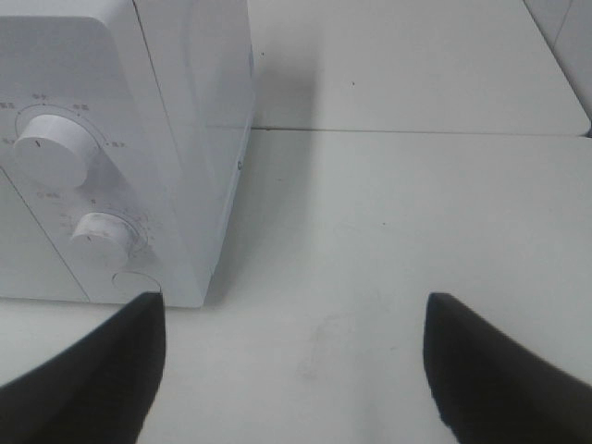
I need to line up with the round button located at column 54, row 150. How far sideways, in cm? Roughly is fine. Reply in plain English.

About 12 centimeters to the left, I think.

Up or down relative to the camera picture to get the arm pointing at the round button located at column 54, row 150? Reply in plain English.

Go up.

